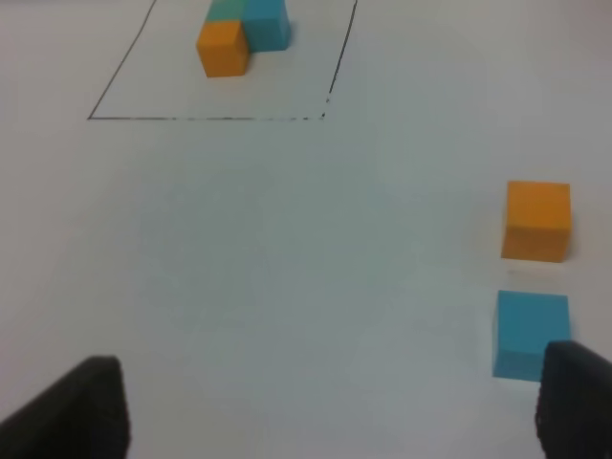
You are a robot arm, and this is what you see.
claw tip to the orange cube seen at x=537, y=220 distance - 28.9 cm
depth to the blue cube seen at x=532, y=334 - 33.0 cm
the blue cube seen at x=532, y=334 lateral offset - 12.9 cm right
